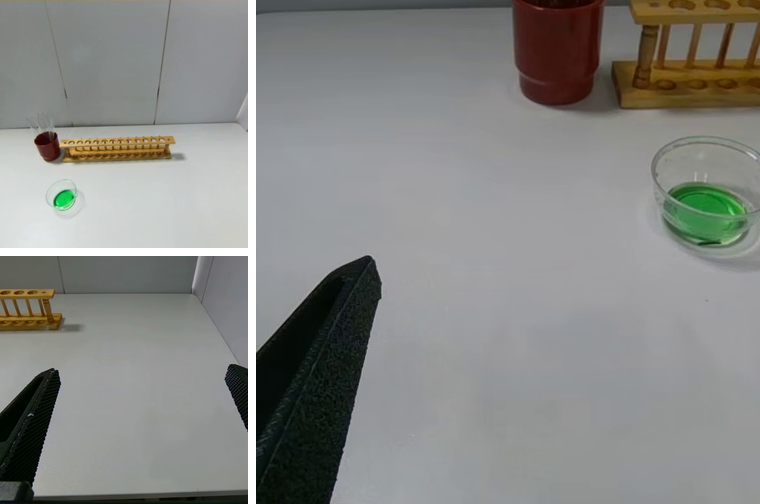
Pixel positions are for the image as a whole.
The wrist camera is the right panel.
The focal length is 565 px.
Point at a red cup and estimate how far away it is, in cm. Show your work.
Location: (559, 36)
Endpoints: (513, 43), (600, 43)
Size in pixels = 600 - 513 = 87 px
Actual size ~ 7.4 cm
Distance from the camera = focal length * actual size / size in pixels = 565 * 7.4 / 87 = 48.1 cm
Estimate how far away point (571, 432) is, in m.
0.305
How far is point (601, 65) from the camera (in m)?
0.547
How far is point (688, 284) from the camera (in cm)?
37.3
